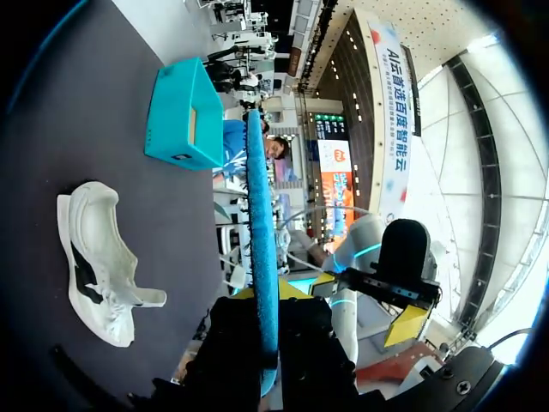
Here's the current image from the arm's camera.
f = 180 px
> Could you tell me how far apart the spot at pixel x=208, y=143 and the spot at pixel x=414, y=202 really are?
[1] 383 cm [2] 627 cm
2
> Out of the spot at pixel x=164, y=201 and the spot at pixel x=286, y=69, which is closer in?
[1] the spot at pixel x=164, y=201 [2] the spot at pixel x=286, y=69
1
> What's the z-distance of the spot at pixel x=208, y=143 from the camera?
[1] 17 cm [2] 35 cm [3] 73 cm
3
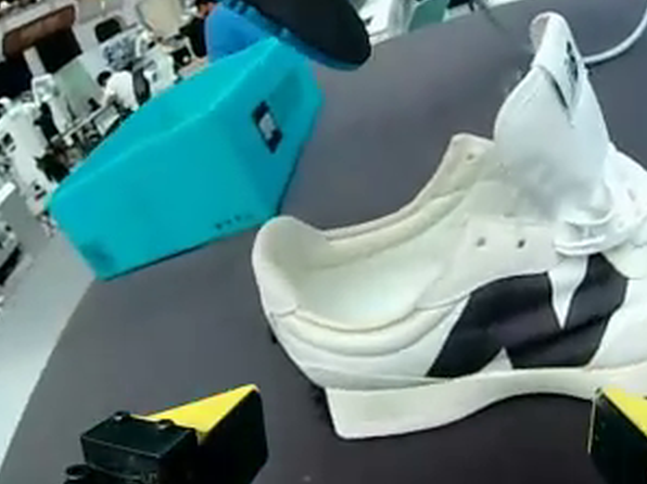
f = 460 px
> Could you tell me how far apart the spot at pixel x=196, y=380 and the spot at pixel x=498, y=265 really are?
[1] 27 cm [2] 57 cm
1
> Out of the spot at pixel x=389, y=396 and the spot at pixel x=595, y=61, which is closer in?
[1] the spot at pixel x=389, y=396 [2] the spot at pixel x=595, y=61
1
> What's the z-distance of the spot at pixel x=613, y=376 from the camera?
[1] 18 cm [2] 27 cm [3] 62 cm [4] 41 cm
1
